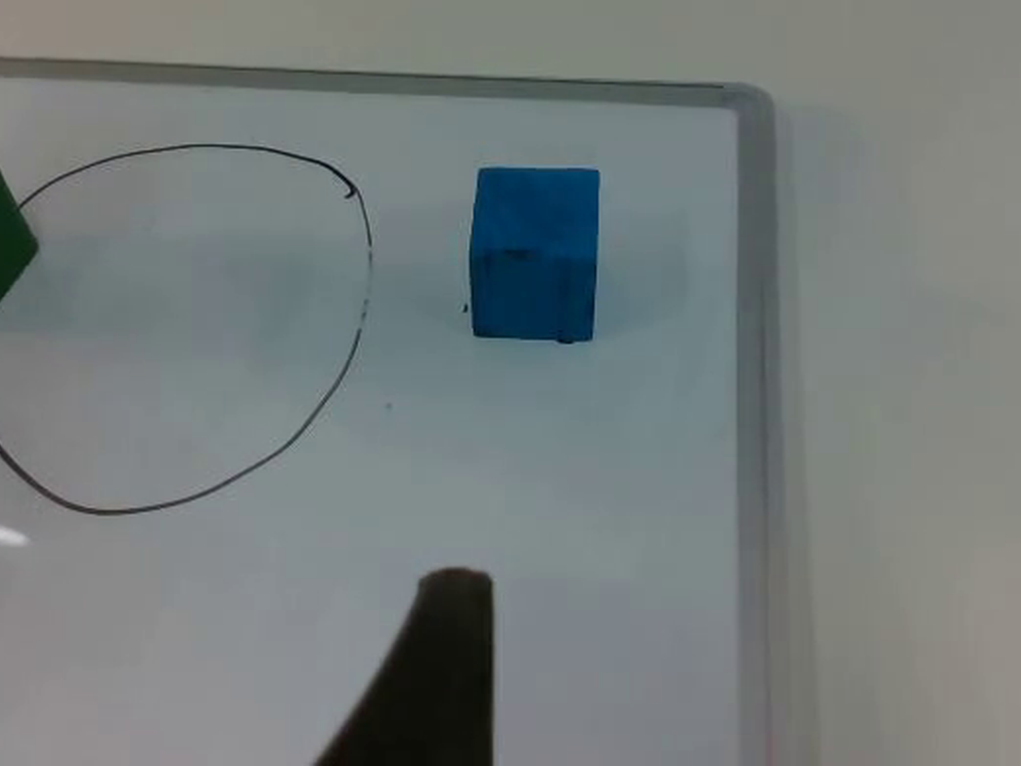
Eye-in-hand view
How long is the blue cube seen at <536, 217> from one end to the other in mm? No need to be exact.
close to 67 millimetres

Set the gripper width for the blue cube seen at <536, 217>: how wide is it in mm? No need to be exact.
Something like 46 millimetres.

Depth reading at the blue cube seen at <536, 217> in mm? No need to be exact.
447 millimetres.

